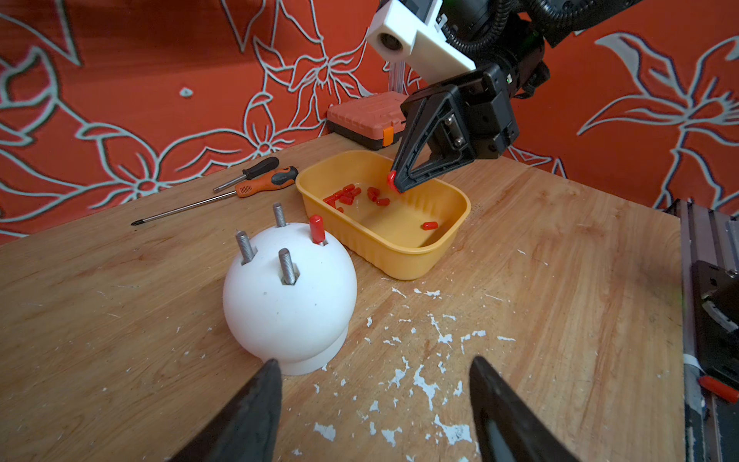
the dome fingertip range ... 4.5 inches
